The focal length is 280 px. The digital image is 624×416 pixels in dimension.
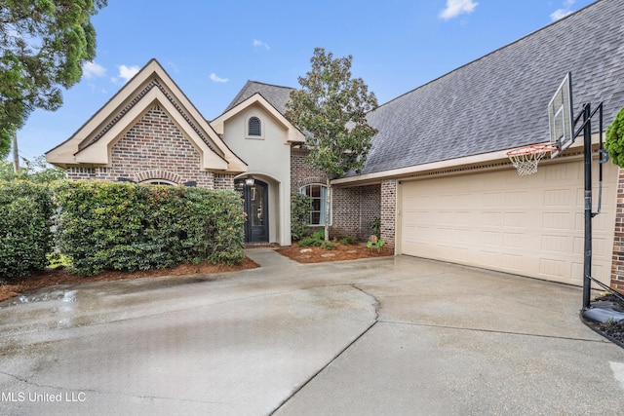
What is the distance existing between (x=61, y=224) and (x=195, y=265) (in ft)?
9.33

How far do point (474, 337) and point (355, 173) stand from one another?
8.54 meters

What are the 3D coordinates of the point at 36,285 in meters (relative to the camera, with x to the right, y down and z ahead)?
(-5.65, 1.60, 5.81)

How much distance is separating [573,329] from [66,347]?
635 centimetres

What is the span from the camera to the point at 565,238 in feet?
19.1

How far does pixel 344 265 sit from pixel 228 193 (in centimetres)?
376

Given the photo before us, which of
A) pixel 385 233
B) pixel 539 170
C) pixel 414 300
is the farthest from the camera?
pixel 385 233

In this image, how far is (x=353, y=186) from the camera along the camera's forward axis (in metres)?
13.2

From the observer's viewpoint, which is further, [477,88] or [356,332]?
[477,88]

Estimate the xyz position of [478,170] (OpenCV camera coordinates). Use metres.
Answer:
(4.28, -0.98, 7.29)

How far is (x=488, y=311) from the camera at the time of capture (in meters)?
4.50

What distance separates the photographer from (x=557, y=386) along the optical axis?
2564mm

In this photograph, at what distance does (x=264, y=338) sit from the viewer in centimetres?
348

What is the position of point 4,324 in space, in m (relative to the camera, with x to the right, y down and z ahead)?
(-4.25, 1.61, 3.91)

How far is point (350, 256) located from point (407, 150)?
13.3 ft

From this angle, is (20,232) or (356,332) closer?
(356,332)

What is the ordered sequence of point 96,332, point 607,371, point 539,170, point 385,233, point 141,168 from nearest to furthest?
1. point 607,371
2. point 96,332
3. point 539,170
4. point 141,168
5. point 385,233

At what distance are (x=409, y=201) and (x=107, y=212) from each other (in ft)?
27.8

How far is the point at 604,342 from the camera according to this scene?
3.42 m

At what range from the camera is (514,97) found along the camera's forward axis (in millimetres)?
7582

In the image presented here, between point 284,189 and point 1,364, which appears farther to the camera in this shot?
point 284,189

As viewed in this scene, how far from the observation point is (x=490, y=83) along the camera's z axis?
9.08 meters

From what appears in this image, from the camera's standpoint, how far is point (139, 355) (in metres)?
3.07
